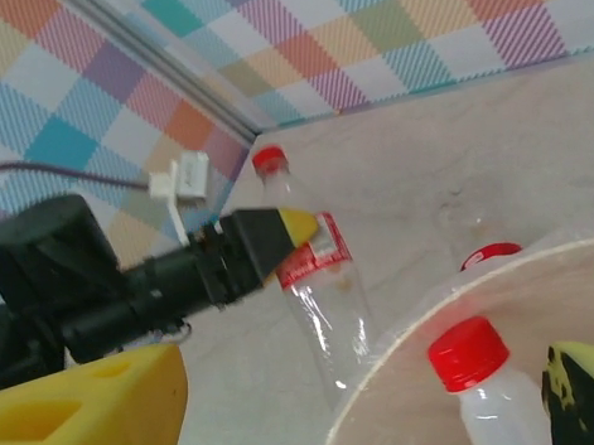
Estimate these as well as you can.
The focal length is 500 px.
narrower than 0.6 inches, the red cap seen at (x=468, y=353)? Answer yes or no.
Answer:
No
